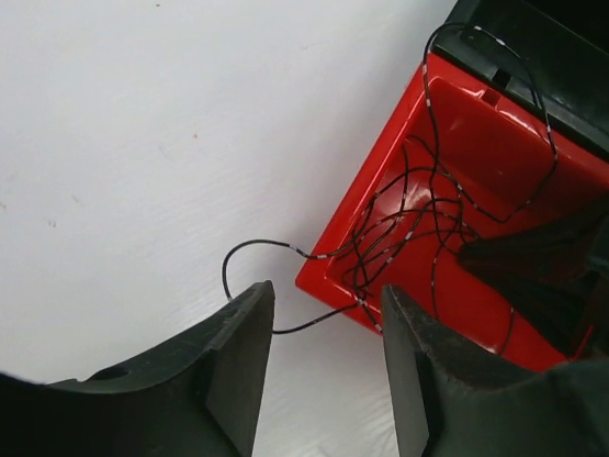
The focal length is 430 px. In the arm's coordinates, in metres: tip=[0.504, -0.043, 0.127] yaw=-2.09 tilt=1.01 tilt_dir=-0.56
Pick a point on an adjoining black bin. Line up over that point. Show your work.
Adjoining black bin: pixel (593, 35)
Spot straight below the gripper: (324, 292)
Offset right in the image ≈ 0.162 m
Offset up in the image ≈ 0.150 m
Image right, in the arm's axes = (cos(yaw), sin(yaw)) = (cos(-2.09), sin(-2.09)) = (-0.496, -0.868)
Image up, in the arm's axes = (-sin(yaw), cos(yaw)) = (0.868, -0.496)
Move = offset right * image right + offset up * image up = 0.162 * (-0.496, -0.868) + 0.150 * (0.868, -0.496) = (0.050, -0.215) m
New position = tip + move = (0.504, -0.043) + (0.050, -0.215) = (0.554, -0.258) m
Length of the move = sqrt(0.050^2 + (-0.215)^2) = 0.221 m
Lined up to begin with (within 0.02 m)? 0.221 >= 0.02, so no
